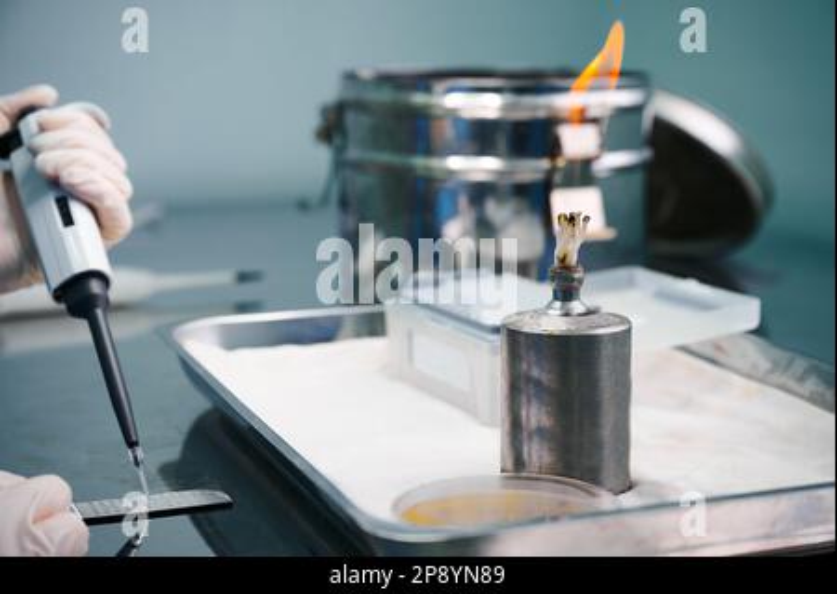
Order the petri dish and the plastic container at [477, 326] by distance to the camera: which is closest?
The petri dish, by the look of it.
What's the overall length of the petri dish? Report lengths in cm.
Around 9.2 cm long.
What is the maximum extent of the black pipette body? Report lengths in cm.
About 9.2 cm.
